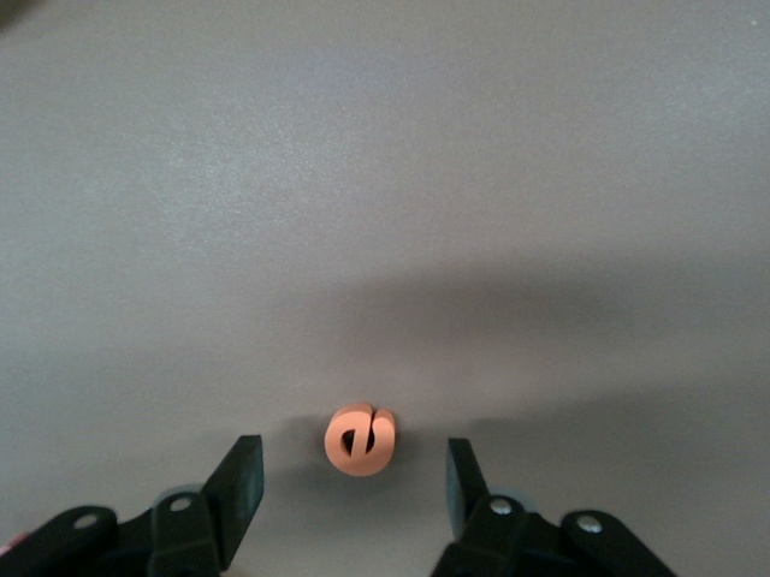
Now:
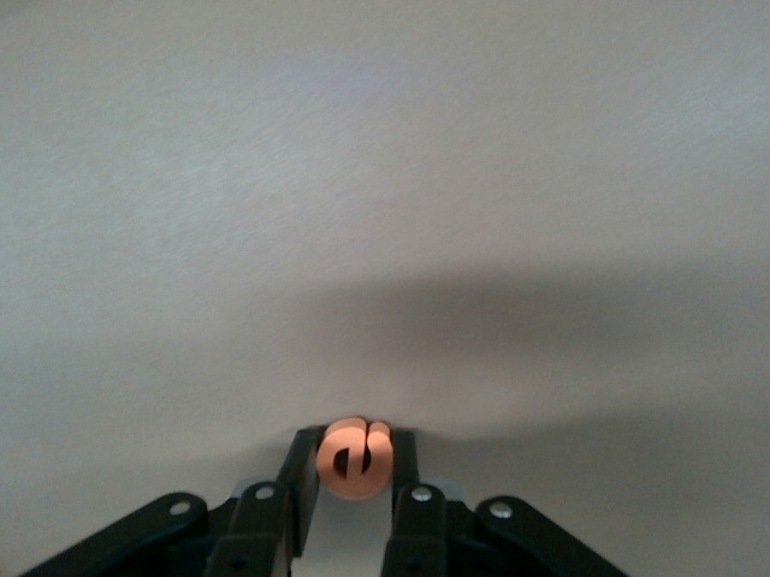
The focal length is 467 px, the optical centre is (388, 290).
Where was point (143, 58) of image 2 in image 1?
[166, 67]
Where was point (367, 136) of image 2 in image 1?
[372, 133]
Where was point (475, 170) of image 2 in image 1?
[474, 162]
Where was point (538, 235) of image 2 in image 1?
[534, 222]
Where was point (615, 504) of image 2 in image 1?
[613, 477]
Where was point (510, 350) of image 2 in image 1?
[510, 332]
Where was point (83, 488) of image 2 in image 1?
[118, 464]
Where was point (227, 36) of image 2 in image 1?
[242, 45]
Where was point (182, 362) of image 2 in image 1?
[205, 346]
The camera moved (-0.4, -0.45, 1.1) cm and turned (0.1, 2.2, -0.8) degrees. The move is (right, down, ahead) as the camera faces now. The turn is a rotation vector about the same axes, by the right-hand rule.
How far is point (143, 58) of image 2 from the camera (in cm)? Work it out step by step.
Same point in image 1: (166, 67)
Lens distortion: small
Corrected for the turn = (166, 67) rotated by (-0.1, -2.2, 0.8) degrees = (147, 60)
Shift in x = 147 - 143 = 4 px, too small to triangulate
Estimated depth ≈ 15.1 cm
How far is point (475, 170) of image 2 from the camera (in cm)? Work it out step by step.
Same point in image 1: (474, 162)
Lens distortion: small
Corrected for the turn = (474, 162) rotated by (-0.1, -2.2, 0.8) degrees = (457, 165)
Shift in x = 457 - 475 = -18 px
Pixels from centre = 457 - 388 = 69 px
Depth = (focal length * move right - pixels from centre * move ahead) / shift = (467 * (-0.4) - 69 * 1.1) / (-18) = (-186.8 - 75.9) / (-18) = -262.7 / (-18) = 14.6 cm
